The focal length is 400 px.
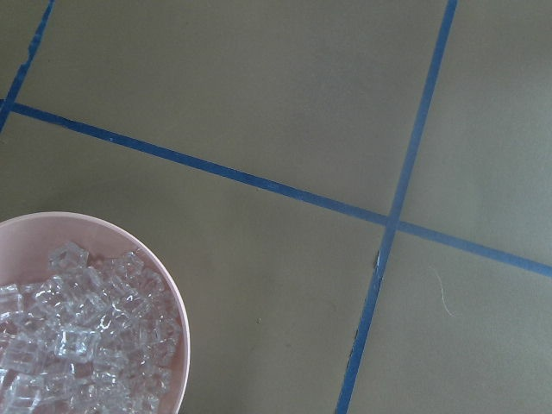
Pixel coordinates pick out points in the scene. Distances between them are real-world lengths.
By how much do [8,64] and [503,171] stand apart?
1.691 feet

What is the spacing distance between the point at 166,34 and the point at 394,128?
0.835 ft

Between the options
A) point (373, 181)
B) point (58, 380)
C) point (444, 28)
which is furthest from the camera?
point (444, 28)

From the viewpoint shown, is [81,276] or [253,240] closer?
[81,276]

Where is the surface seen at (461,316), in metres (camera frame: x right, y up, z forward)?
(0.174, -0.104, 0.376)

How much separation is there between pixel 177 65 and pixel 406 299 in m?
0.327

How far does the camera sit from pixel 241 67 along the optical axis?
412mm

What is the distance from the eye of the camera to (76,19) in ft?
1.370

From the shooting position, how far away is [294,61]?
41.3 centimetres

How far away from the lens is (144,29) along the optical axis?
1.367 ft

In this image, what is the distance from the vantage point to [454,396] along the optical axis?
1.198ft

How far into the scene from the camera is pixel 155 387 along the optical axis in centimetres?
32.3

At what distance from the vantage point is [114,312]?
13.03 inches

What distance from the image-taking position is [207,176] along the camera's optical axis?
0.393 meters

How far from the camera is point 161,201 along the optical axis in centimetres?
38.9

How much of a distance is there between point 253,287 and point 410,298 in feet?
0.492

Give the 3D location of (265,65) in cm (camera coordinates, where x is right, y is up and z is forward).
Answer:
(-1.2, 14.4, 41.2)

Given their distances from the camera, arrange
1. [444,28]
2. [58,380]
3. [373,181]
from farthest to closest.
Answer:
[444,28], [373,181], [58,380]

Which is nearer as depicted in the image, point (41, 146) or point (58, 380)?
point (58, 380)

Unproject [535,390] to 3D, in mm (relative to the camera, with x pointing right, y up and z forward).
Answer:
(239, -171, 367)

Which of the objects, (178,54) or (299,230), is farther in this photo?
(178,54)

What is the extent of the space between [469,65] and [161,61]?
12.60 inches

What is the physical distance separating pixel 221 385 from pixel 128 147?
24.4cm
